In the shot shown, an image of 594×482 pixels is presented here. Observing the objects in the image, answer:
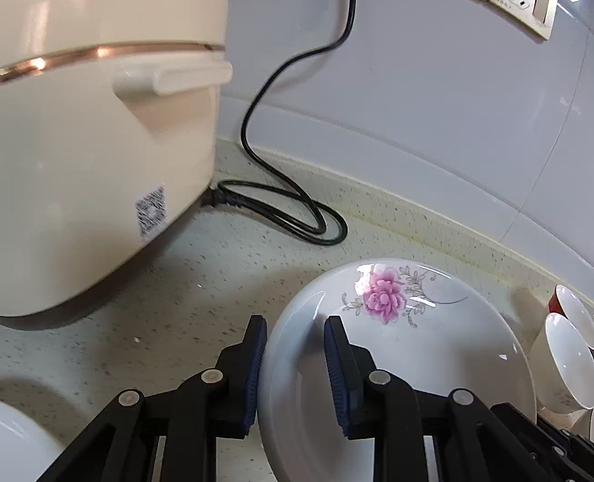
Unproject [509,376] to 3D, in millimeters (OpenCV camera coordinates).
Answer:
(120, 75, 110)

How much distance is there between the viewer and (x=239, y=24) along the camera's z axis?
25.6 centimetres

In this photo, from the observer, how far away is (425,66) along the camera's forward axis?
9.37 inches

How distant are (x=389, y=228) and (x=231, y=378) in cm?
28.7

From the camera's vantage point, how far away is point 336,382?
0.263 feet

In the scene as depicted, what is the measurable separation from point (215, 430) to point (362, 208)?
1.007 feet

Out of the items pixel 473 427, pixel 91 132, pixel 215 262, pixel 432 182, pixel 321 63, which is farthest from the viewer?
pixel 432 182

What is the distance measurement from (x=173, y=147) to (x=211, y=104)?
5.0 cm

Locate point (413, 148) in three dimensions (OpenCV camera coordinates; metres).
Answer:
(0.135, -0.109, 0.294)

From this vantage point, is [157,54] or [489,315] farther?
[489,315]

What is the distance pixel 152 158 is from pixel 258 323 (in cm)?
10.9

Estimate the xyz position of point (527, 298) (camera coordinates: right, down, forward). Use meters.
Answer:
(0.334, 0.081, 0.297)

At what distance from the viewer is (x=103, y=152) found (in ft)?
0.346

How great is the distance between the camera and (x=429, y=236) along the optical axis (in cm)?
33.4

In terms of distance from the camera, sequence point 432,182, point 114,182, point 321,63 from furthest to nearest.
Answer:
point 432,182
point 321,63
point 114,182

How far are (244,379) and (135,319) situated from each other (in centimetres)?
12.0

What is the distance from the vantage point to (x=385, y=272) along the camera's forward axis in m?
0.151

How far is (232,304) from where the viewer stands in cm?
18.8

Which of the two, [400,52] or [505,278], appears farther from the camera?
[505,278]

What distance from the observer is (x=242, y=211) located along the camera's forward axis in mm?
275

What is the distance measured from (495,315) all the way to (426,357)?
0.052 meters

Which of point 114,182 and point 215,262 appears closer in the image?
point 114,182

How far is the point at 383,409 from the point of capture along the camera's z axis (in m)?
0.061
